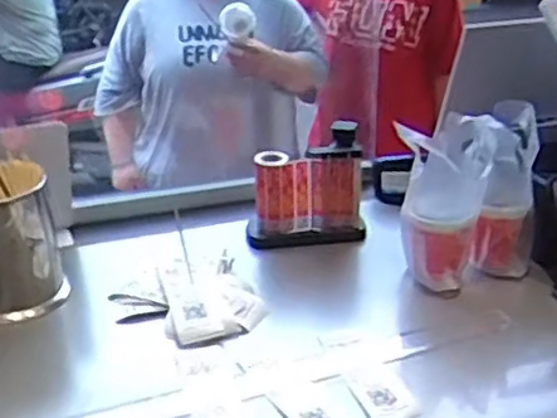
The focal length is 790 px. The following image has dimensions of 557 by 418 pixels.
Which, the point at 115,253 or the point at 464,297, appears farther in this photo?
the point at 115,253

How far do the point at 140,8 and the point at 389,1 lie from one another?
698 mm

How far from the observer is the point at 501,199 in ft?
3.367

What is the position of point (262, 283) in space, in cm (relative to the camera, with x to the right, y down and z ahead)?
(-2.4, 10.9, 114.2)

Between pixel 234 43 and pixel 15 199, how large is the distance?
106.2cm

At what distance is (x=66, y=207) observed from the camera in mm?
1205

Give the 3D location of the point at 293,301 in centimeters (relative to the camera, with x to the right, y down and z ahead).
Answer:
(2.2, 13.4, 113.9)

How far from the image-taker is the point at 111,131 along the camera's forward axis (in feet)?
6.732

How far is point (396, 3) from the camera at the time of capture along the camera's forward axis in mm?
2227

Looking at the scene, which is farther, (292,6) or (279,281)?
(292,6)

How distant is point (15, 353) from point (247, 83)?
1.129 metres

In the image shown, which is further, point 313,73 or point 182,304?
point 313,73

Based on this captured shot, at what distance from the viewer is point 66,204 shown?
1200mm

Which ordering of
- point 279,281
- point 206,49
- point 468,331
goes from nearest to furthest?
1. point 468,331
2. point 279,281
3. point 206,49

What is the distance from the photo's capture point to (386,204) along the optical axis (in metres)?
1.280

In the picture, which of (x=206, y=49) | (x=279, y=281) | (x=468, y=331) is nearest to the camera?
(x=468, y=331)

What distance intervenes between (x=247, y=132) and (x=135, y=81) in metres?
0.659

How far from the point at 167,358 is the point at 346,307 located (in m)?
0.314

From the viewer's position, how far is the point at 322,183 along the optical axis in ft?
3.781

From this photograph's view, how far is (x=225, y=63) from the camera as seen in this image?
1913 millimetres

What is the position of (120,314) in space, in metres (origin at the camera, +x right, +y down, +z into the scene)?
(-0.203, 0.135, 1.007)

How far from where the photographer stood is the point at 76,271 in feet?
3.661

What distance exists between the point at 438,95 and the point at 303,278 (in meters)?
1.454
